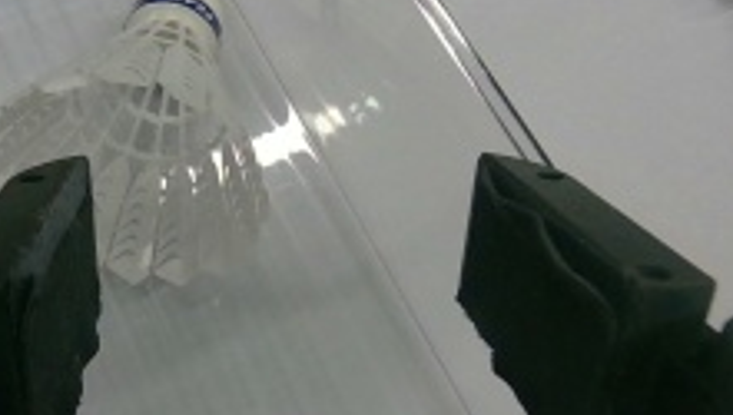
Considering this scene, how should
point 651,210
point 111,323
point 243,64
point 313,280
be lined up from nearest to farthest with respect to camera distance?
1. point 111,323
2. point 313,280
3. point 243,64
4. point 651,210

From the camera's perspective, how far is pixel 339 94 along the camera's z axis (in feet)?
0.732

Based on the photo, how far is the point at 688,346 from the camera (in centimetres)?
8.2

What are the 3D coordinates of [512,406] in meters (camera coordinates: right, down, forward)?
(0.038, 0.053, 0.199)

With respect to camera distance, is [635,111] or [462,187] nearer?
[462,187]

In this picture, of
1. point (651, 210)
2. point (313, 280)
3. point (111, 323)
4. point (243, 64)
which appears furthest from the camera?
point (651, 210)

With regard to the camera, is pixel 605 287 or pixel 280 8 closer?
pixel 605 287

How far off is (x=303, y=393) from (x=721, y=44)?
0.193 meters

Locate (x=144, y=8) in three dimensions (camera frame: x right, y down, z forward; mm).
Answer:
(-57, -51, 180)

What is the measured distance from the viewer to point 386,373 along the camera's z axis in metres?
0.192

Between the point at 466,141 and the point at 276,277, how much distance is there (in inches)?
2.96

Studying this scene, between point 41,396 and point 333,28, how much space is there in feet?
0.581

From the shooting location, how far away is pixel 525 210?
3.84 inches

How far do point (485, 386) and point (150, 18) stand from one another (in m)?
0.130

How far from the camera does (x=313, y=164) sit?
0.690 ft

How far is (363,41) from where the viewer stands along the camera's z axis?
23.4 cm

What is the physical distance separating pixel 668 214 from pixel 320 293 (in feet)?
0.374

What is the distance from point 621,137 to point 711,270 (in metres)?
0.048

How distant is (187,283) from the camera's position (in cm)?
18.3

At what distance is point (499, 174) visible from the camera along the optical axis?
4.16 inches

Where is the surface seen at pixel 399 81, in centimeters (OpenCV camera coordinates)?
(0.9, -3.9, 23.1)

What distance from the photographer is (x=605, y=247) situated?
0.087m
